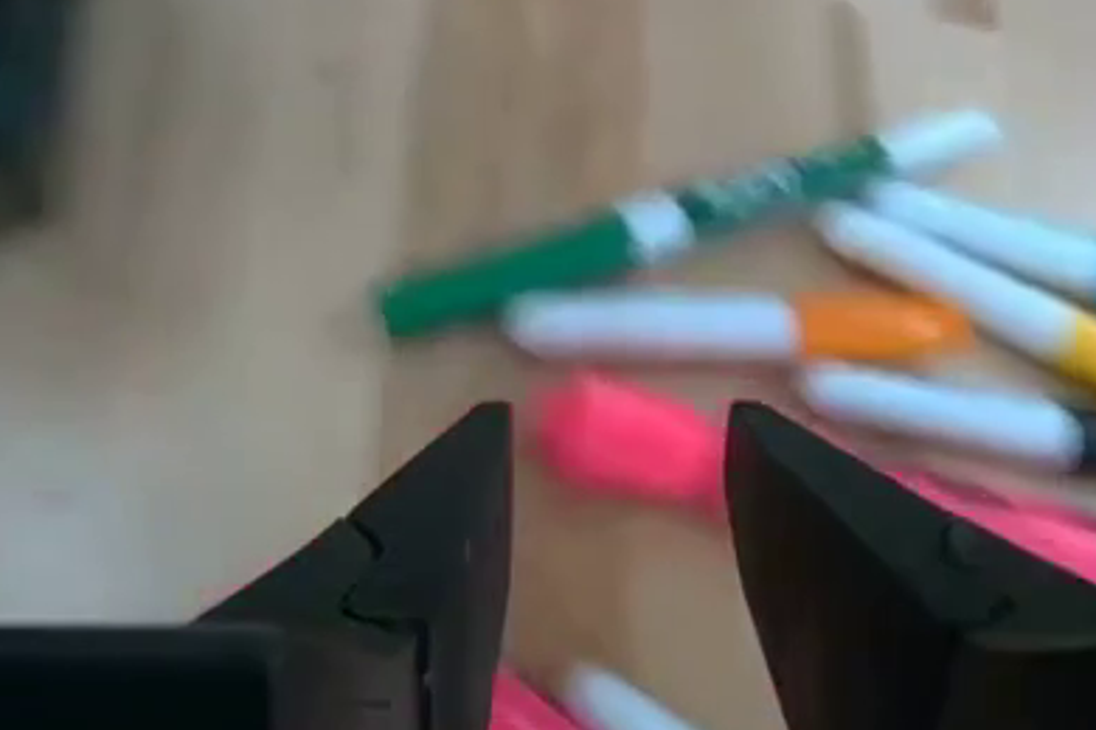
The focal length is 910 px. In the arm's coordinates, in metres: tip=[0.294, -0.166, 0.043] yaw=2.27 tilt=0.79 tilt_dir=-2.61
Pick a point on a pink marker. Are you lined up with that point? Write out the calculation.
Pink marker: at (628, 445)
Going straight down, the gripper lands at: (554, 524)
Error right in the picture ~ 0.010 m
Error up in the picture ~ 0.011 m
Picture right, in the arm's axes = (cos(yaw), sin(yaw)) = (cos(2.27), sin(2.27)) = (-0.644, 0.765)
Picture up, in the arm's axes = (-sin(yaw), cos(yaw)) = (-0.765, -0.644)
Move = error right * picture right + error up * picture up = 0.010 * (-0.644, 0.765) + 0.011 * (-0.765, -0.644) = (-0.015, 0.001) m
Goal = tip + move = (0.294, -0.166) + (-0.015, 0.001) = (0.279, -0.165) m
Length of the move = sqrt((-0.015)**2 + 0.001**2) = 0.015 m
Lined up (within 0.02 m)? 0.015 < 0.02, so yes
